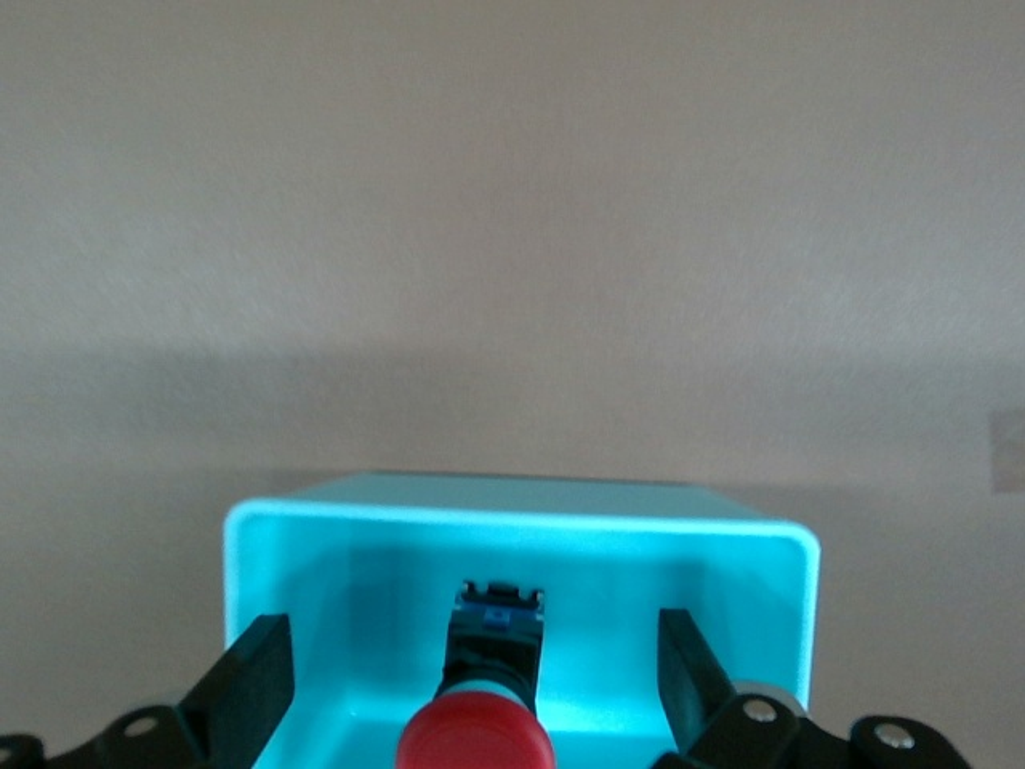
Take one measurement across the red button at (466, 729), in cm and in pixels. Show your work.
Real size ≈ 3.3 cm
Edge pixels: (404, 729), (543, 729)
Apparent size = 543 − 404 = 139 px
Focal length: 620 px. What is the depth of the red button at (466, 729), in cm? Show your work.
Distance from the camera = focal length × real size / apparent size = 620 × 3.3 / 139 = 14.7 cm
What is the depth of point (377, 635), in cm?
22.3
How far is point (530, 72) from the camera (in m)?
0.21
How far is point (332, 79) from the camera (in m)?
0.21
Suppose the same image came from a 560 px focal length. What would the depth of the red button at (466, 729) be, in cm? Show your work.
Distance from the camera = focal length × real size / apparent size = 560 × 3.3 / 139 = 13.3 cm
